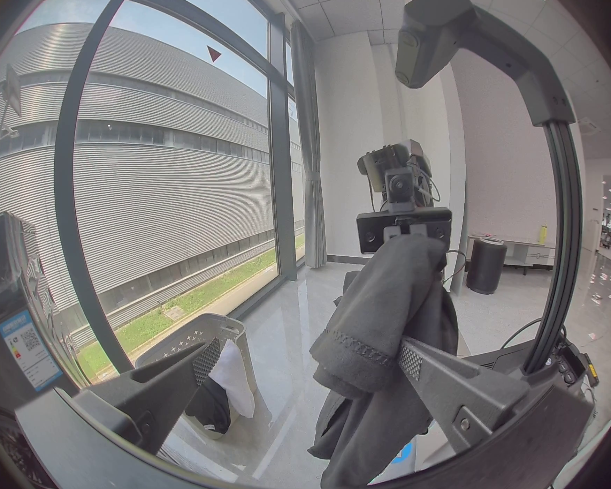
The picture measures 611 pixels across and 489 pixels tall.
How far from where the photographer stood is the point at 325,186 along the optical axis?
1.932 metres

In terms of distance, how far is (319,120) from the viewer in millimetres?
1736

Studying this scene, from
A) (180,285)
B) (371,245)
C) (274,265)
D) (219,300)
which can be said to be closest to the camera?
(371,245)

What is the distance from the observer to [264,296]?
1.426 m

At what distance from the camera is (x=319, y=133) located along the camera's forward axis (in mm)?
1647

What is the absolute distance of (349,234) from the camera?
199.4 cm

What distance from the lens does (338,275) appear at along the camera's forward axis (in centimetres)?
181.7

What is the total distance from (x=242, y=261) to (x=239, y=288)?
0.207m

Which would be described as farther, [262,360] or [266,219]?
[266,219]

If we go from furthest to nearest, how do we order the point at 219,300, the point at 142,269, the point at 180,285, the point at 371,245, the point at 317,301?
the point at 317,301 → the point at 219,300 → the point at 180,285 → the point at 142,269 → the point at 371,245

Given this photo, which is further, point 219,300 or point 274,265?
point 274,265

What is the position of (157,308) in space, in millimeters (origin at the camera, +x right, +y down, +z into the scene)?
(-699, 300, 674)

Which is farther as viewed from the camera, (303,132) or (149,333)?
(303,132)

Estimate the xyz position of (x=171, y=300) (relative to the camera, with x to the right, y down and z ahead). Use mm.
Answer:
(-670, 277, 751)

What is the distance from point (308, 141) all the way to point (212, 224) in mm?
1208

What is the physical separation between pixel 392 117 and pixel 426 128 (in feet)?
1.132

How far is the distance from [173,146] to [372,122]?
5.711ft

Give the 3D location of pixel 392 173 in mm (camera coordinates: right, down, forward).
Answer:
(99, -80, 185)

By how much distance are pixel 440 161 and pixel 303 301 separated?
5.771 ft

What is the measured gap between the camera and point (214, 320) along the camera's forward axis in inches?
26.40

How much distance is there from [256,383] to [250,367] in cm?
16.3

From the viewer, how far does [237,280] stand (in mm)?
1231

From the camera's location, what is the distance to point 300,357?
0.845 metres
